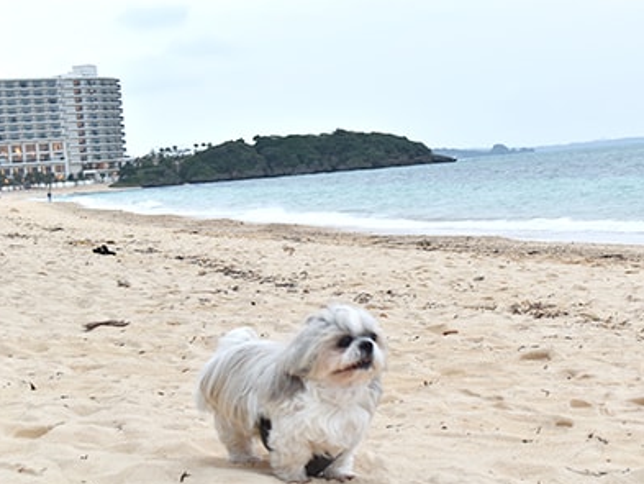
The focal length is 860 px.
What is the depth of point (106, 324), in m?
7.320
